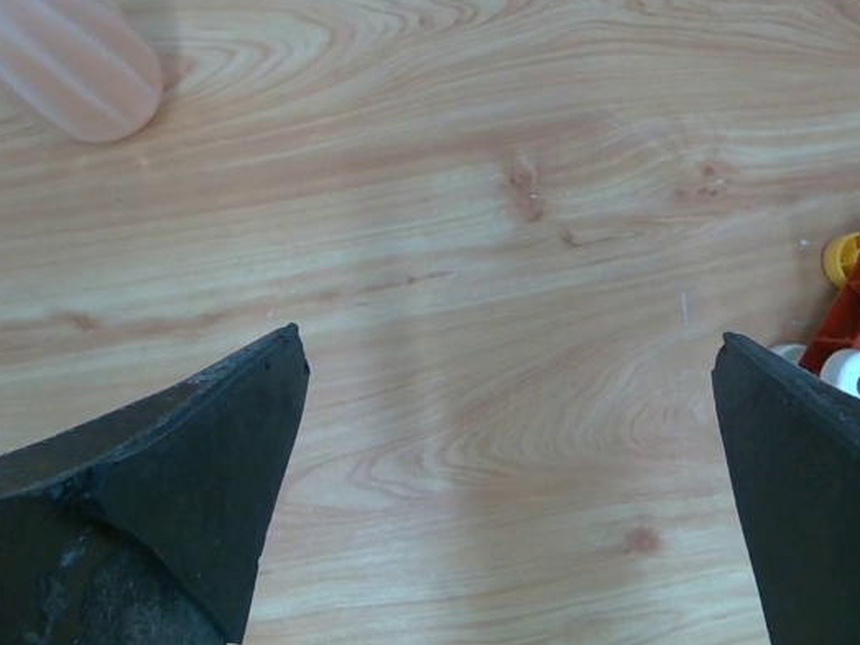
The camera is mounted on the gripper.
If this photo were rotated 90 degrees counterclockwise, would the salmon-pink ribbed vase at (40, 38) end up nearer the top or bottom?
bottom
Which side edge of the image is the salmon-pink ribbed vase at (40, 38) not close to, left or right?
right
